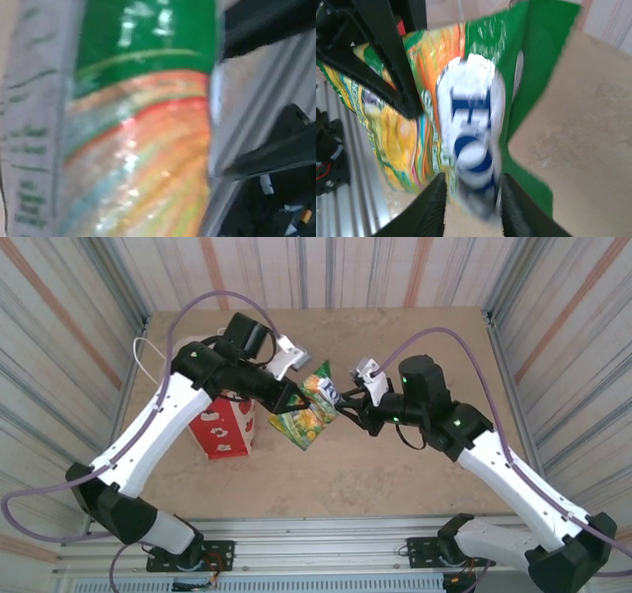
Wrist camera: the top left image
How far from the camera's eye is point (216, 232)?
19.22 inches

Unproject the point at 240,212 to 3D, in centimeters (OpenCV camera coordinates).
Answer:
(8.6, 10.0, 50.7)

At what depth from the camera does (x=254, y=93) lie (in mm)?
584

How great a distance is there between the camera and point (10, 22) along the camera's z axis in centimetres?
41.4

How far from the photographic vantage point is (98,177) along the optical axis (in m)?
0.047

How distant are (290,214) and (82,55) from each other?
528 millimetres

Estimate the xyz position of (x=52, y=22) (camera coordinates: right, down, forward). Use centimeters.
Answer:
(-1.1, -1.1, 5.1)

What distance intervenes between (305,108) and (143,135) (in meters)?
0.606

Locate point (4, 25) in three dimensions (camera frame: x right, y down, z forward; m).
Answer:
(-0.137, -0.084, 0.410)

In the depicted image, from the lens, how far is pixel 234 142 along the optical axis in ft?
1.780

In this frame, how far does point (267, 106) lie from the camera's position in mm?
593

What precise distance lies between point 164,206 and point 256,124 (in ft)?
1.757

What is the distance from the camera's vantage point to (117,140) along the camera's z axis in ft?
0.155

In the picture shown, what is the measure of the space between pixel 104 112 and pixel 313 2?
0.100 m

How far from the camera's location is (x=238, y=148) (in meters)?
0.545

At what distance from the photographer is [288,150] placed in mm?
133
